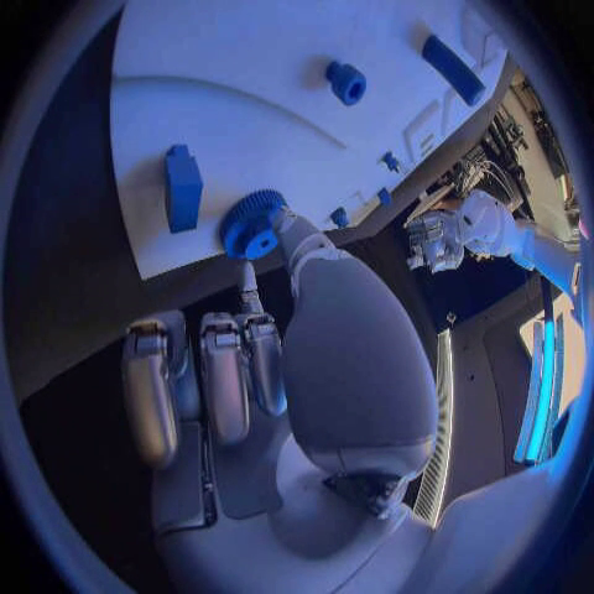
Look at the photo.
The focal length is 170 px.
| closer to viewer the wheel at (253, 223) vs the blue block at (183, 186) | the blue block |
| more distant of the surface at (260, 161) / the surface at (321, 172) | the surface at (321, 172) |
| the surface at (297, 116) depth value | 2.8 inches |
| 3D dist the surface at (172, 292) to the wheel at (253, 223) | 4.2 inches |
| the surface at (172, 292) depth value | 5.8 inches |
| closer: the surface at (218, 251) or the surface at (418, 307) | the surface at (218, 251) |
| direct distance the surface at (321, 172)–the surface at (418, 307) | 92.3 inches |
| 3D dist the surface at (229, 207) to the blue block at (183, 186) | 2.4 inches |
